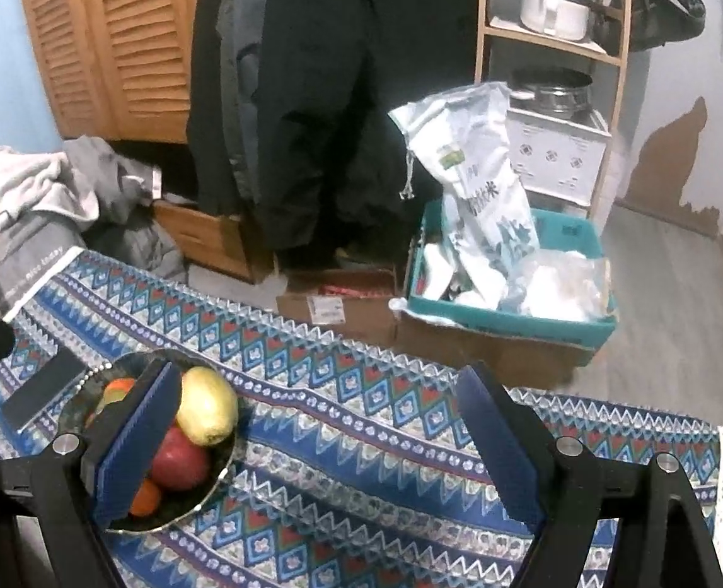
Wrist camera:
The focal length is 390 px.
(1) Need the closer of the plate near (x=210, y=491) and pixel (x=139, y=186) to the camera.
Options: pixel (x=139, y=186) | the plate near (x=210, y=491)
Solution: the plate near (x=210, y=491)
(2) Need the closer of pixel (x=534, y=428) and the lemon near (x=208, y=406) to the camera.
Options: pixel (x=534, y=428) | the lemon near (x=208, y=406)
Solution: pixel (x=534, y=428)
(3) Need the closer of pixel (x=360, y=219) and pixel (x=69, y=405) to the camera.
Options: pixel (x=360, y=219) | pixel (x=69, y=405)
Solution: pixel (x=69, y=405)
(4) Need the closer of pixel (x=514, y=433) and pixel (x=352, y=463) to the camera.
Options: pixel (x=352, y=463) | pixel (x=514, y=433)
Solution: pixel (x=514, y=433)
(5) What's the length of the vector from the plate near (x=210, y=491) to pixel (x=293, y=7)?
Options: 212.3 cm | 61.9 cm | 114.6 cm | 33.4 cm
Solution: 61.9 cm
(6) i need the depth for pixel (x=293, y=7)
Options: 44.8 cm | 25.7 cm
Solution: 44.8 cm
